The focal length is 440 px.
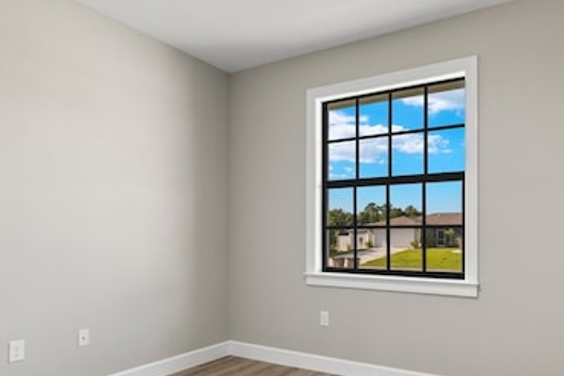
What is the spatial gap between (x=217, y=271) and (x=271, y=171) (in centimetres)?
104

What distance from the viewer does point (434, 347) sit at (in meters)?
2.89

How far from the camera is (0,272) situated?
272 centimetres

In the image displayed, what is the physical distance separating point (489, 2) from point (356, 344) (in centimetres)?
261

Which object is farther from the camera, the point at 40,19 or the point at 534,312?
the point at 40,19

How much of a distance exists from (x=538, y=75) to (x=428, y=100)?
0.78m

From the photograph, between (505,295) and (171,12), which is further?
(171,12)

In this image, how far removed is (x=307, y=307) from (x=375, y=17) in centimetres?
229

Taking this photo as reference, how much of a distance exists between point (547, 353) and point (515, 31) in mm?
2085

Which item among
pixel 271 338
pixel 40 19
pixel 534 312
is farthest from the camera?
pixel 271 338

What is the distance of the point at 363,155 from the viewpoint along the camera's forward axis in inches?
142

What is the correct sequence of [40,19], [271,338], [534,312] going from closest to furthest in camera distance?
[534,312] < [40,19] < [271,338]

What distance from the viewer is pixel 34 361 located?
110 inches

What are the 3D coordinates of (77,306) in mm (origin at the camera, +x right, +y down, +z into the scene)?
(-1339, 808, 3053)

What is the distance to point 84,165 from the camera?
320cm

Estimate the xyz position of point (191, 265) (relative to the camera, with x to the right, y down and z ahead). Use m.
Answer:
(-0.75, 0.69, 3.87)

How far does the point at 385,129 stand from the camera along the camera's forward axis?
3483 mm

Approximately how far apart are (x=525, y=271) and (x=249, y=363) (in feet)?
7.91

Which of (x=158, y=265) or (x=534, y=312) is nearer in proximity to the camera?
(x=534, y=312)

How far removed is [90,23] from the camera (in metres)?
3.34

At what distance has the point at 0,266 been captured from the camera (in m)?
2.73

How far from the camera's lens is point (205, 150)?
13.4ft

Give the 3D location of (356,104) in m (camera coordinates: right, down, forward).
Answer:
(0.64, -0.67, 3.66)
